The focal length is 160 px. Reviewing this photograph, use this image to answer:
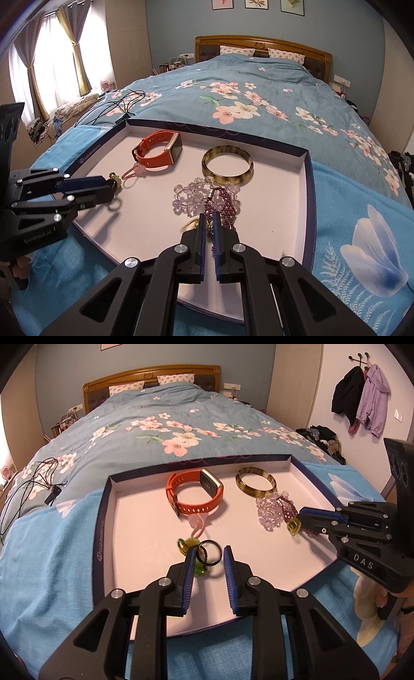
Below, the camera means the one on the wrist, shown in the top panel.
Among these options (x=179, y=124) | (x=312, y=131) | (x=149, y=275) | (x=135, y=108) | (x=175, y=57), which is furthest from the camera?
(x=175, y=57)

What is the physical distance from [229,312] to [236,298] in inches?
0.50

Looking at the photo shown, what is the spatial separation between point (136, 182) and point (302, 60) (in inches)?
79.56

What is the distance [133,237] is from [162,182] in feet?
0.240

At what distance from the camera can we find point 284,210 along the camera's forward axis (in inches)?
5.80

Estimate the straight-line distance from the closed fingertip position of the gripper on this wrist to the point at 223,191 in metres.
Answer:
0.037

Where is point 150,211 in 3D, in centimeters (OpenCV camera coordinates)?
(-5.8, 3.3, 15.4)

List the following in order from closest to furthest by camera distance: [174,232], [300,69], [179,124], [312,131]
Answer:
[174,232], [179,124], [312,131], [300,69]

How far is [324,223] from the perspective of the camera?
130mm

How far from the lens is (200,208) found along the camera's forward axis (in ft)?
0.490

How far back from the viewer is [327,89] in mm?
934

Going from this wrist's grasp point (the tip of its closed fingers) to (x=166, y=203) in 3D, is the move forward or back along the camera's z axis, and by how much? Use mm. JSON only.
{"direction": "forward", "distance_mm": 31}

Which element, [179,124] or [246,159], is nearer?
[246,159]

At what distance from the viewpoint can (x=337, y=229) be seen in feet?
0.401

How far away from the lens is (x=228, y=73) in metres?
0.780

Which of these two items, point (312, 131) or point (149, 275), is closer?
point (149, 275)

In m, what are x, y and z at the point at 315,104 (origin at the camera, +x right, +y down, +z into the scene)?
(0.589, -0.411, 0.651)

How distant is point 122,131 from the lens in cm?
25.0

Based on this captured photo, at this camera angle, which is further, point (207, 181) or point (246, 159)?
point (246, 159)

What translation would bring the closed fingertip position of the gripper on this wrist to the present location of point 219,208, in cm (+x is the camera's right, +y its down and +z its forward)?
(1.0, -0.9, 1.4)

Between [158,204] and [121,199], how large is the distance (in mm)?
49

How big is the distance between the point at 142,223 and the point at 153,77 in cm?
125.9

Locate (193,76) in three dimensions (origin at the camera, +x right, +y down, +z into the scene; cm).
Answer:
(-8.9, -61.4, 80.4)

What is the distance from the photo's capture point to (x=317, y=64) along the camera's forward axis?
45.51 inches

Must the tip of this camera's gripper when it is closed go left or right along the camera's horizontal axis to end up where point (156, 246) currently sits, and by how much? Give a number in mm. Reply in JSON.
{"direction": "left", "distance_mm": 47}

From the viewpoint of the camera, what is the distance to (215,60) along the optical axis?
1.371m

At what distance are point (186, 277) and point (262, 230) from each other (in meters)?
0.095
